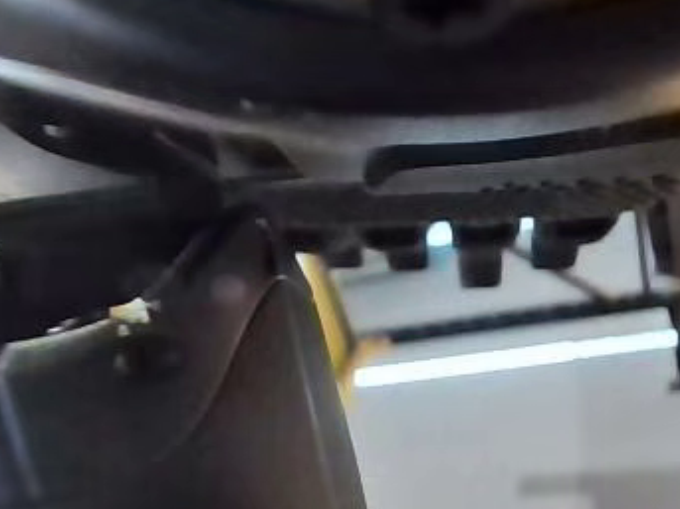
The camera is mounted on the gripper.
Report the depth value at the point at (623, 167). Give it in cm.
Around 7 cm
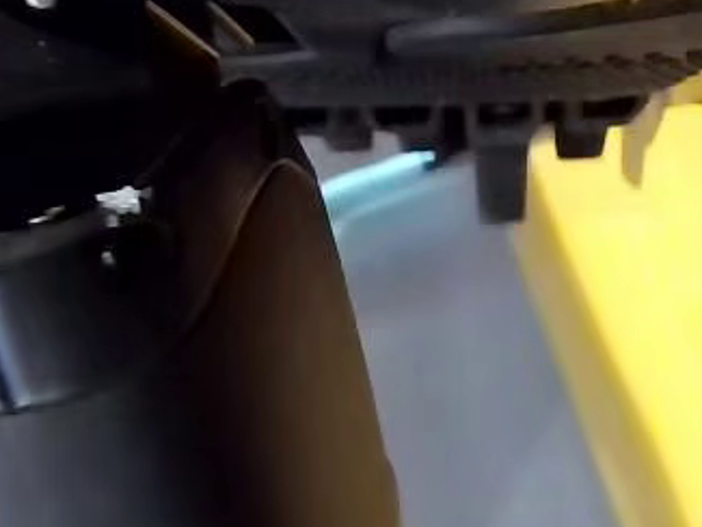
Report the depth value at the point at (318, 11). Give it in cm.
Around 6 cm
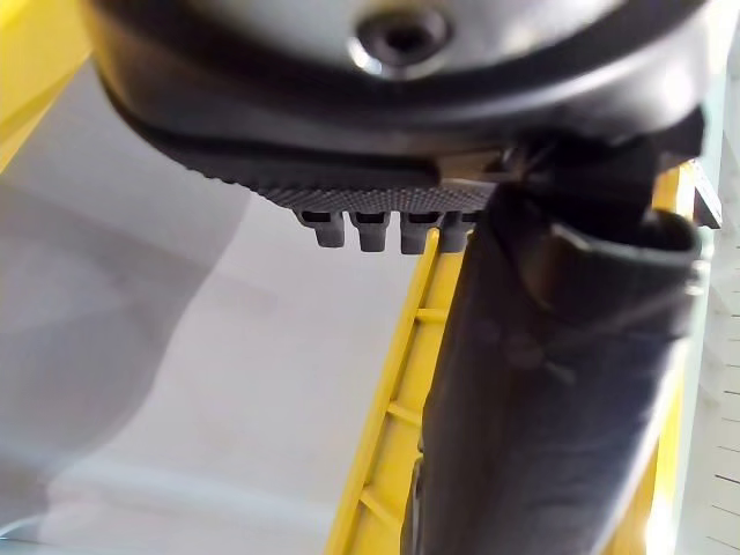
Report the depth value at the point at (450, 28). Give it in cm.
Around 4 cm
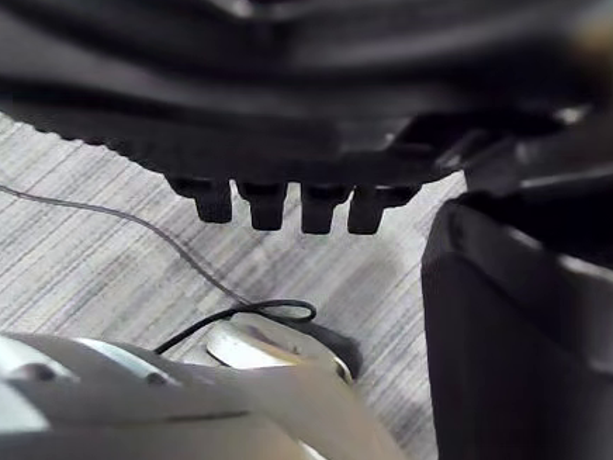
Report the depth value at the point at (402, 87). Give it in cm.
Around 5 cm
